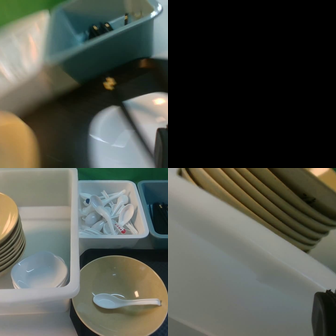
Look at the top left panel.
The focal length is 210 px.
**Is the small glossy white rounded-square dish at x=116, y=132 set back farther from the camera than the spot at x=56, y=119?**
no

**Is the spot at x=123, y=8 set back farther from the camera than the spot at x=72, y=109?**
yes

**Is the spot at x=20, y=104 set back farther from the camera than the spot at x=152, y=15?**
yes

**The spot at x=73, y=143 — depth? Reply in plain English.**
The depth of the spot at x=73, y=143 is 36.4 cm.

